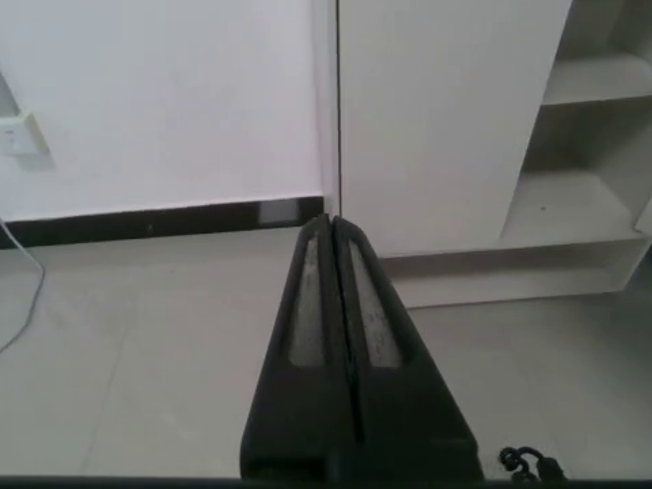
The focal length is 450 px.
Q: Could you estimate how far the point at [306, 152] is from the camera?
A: Estimated at 752 mm.
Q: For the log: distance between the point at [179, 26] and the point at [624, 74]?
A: approx 590 mm
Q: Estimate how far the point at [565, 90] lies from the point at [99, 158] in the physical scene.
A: I get 689 mm.
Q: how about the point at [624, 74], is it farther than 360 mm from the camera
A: yep
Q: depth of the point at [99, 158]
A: Its depth is about 715 mm.
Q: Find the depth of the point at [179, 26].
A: That's 614 mm.
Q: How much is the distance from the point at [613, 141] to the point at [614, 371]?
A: About 323 mm, straight-line.
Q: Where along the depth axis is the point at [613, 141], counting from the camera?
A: About 668 mm from the camera.
